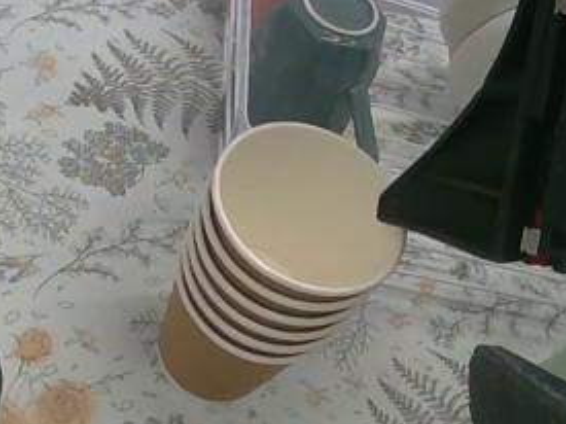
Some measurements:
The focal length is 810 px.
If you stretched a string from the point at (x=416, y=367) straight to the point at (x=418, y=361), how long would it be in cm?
0.6 cm
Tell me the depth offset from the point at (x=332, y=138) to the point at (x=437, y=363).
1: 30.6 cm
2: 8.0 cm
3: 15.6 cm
3
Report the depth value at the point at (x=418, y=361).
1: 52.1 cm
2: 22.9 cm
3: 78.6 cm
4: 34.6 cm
1
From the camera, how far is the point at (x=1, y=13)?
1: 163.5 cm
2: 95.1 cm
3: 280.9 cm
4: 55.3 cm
4
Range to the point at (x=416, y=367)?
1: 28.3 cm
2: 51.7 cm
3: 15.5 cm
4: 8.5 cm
2
